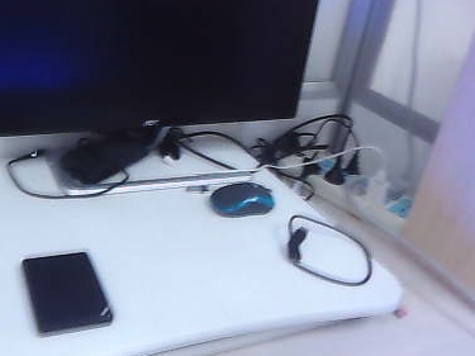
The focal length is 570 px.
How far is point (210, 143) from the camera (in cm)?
105.1
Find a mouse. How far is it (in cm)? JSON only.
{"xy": [245, 198], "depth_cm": 84.0}
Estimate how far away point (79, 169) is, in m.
0.878
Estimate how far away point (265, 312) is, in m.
0.670
